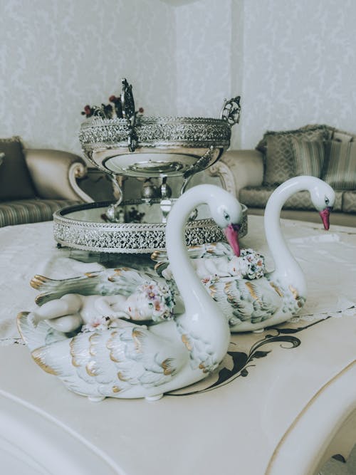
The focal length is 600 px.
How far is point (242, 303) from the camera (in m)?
0.880
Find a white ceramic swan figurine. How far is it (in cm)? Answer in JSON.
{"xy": [144, 345], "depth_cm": 76.2}
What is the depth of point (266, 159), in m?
3.407
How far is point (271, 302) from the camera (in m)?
0.892
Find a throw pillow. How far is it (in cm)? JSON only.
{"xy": [284, 152], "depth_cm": 328.0}
